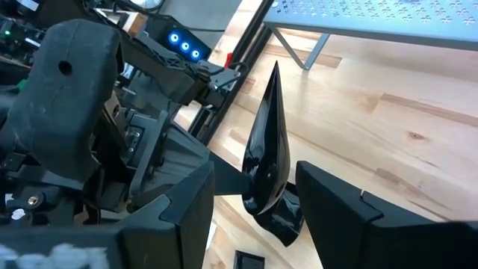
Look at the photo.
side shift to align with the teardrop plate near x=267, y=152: 0.3 inches to the right
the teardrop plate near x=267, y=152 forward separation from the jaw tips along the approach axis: 1.7 inches
